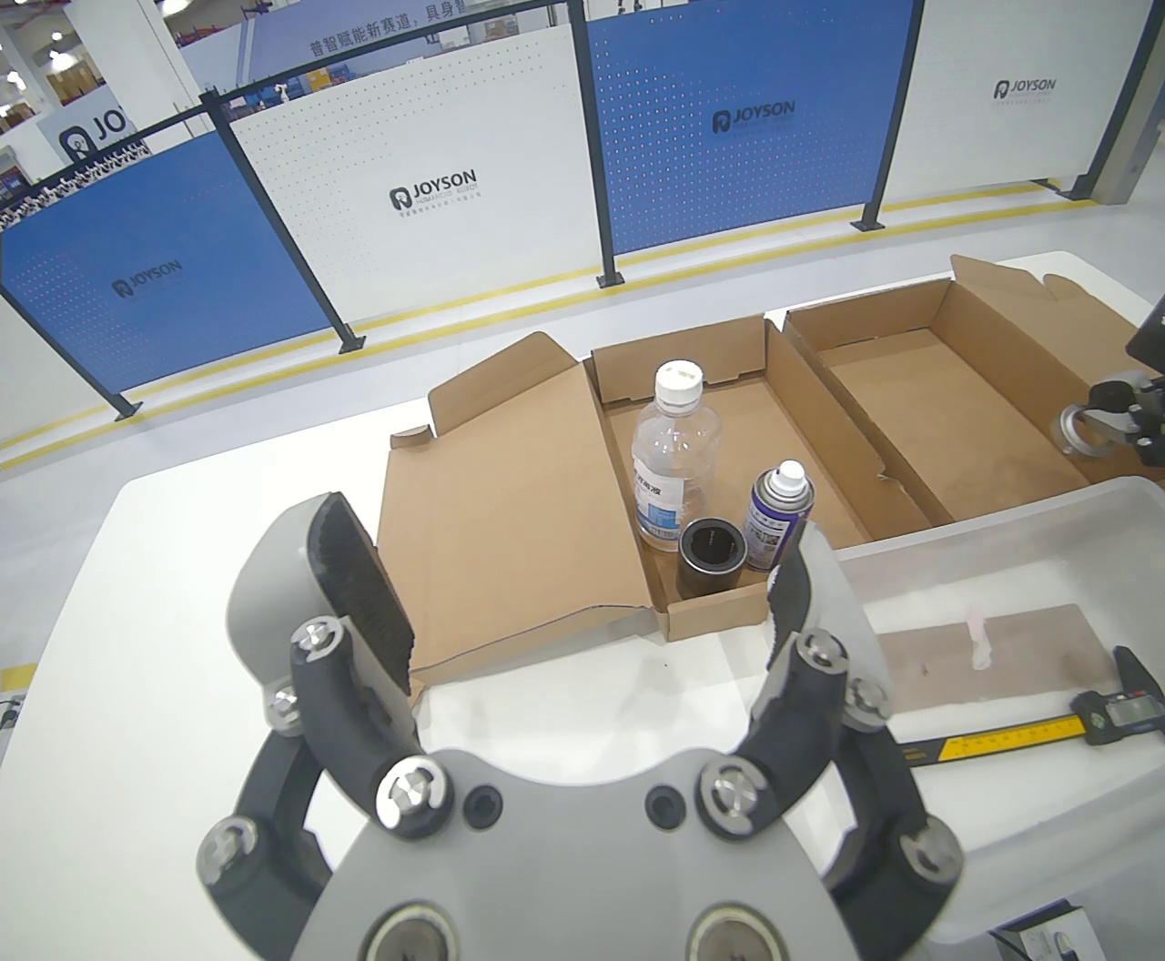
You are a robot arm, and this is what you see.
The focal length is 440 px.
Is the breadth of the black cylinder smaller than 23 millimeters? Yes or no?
No

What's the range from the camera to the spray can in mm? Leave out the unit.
312

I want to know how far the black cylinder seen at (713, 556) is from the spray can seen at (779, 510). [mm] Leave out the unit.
62

